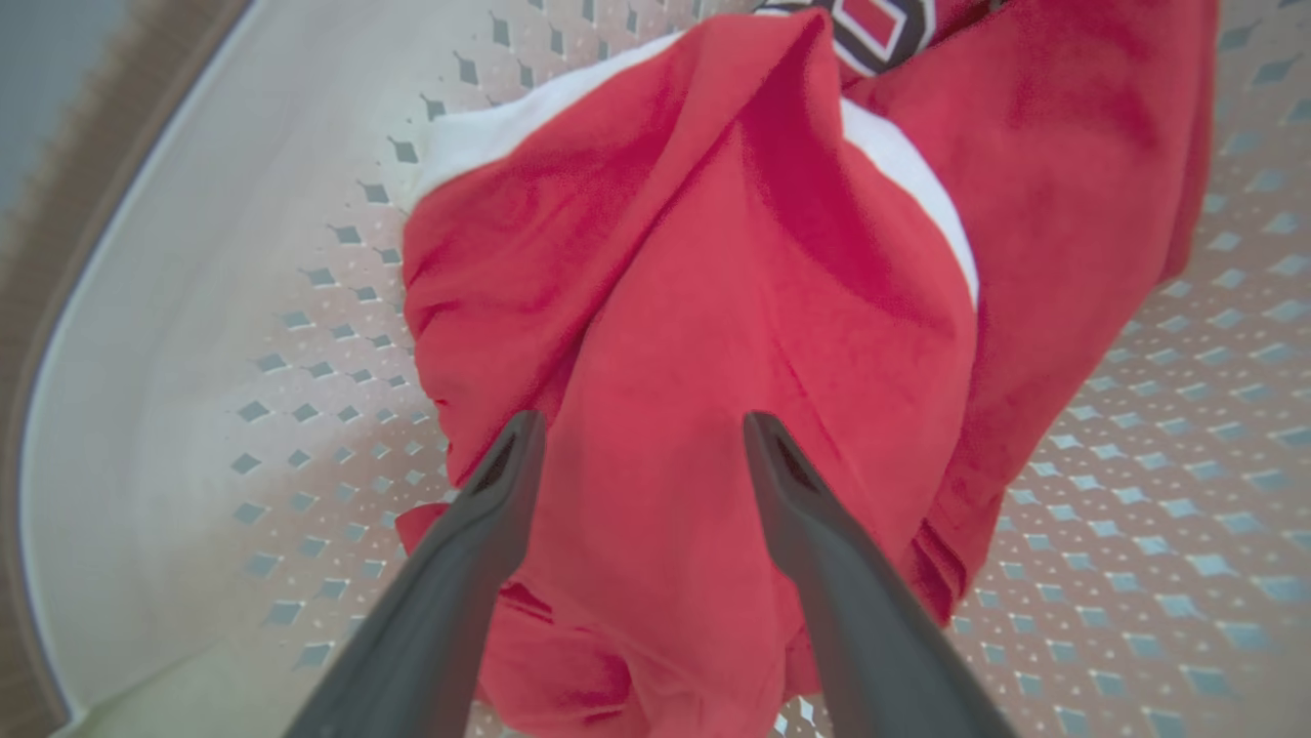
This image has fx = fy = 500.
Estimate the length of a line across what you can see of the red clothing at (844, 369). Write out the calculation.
Actual span ≈ 20.2 cm
Edges: (418, 369), (1093, 369)
Apparent span = 1093 − 418 = 675 px
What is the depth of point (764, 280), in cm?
13.0
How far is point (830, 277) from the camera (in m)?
0.129
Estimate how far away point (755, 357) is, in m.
0.122
